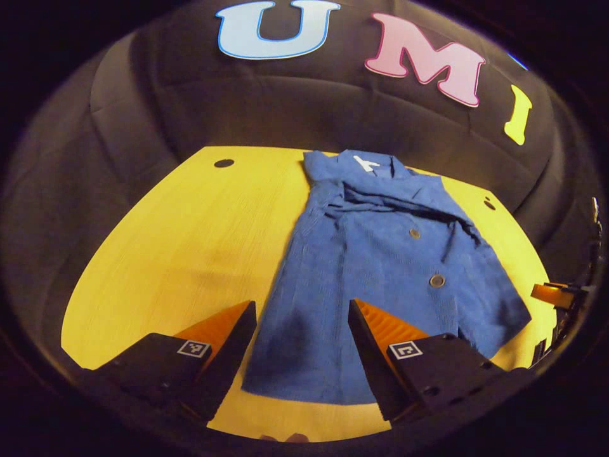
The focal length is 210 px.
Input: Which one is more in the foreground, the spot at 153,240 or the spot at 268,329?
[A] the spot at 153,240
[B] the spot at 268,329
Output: B
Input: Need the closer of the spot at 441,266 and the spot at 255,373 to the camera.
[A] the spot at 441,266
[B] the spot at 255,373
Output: B
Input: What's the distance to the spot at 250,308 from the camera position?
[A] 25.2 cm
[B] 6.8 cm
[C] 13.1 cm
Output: C
